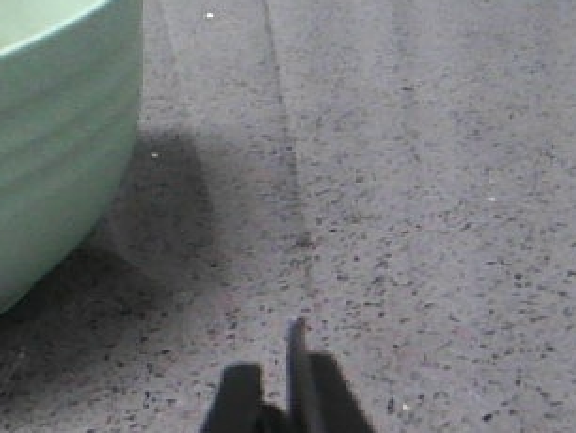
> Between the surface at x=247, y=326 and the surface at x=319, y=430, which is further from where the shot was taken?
the surface at x=247, y=326
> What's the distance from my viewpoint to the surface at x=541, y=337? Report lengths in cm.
25.7cm
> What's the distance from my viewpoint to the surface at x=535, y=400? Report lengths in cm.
23.7cm
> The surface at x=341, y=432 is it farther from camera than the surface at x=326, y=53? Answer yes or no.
no
